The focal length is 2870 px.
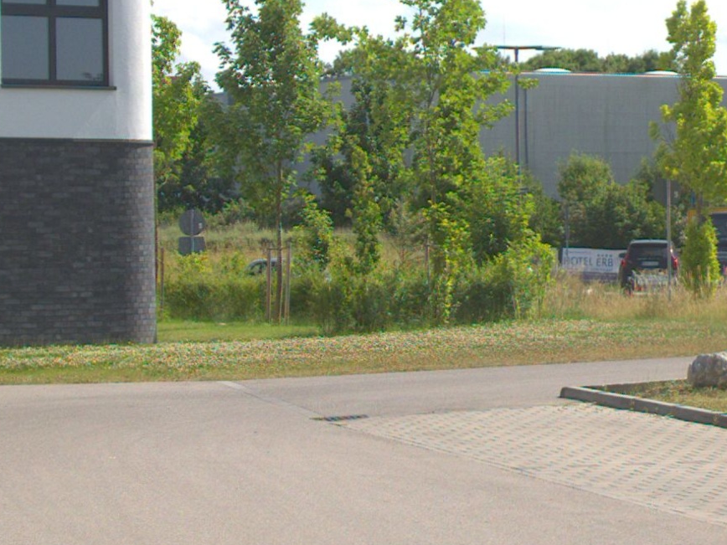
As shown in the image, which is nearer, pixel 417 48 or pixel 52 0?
pixel 52 0

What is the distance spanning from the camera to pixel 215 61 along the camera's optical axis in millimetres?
56355

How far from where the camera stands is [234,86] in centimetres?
4998

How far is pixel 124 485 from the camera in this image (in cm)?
1826

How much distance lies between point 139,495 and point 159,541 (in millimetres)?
2899

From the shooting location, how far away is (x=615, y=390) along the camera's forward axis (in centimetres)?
2672

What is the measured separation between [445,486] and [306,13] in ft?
105

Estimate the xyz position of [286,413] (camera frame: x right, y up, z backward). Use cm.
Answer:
(-72, -129, -2656)

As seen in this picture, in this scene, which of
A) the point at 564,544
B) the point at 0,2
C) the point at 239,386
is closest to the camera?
the point at 564,544

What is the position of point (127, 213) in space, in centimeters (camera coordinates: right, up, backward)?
(-329, 83, -4010)

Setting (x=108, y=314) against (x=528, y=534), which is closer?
(x=528, y=534)

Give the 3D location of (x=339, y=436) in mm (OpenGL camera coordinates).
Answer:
(-193, -1315, -23164)

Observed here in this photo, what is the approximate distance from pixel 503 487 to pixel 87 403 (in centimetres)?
970

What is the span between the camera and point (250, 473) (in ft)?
63.3

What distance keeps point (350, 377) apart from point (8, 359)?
5678 mm

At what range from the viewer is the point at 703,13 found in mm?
54001

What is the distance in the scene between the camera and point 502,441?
2249cm

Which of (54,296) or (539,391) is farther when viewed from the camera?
(54,296)

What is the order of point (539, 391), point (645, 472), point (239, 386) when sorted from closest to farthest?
point (645, 472), point (539, 391), point (239, 386)

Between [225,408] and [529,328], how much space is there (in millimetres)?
12275

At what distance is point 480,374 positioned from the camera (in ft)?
101

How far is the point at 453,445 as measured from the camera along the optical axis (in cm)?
2237

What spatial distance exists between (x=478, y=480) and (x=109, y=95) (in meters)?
22.0
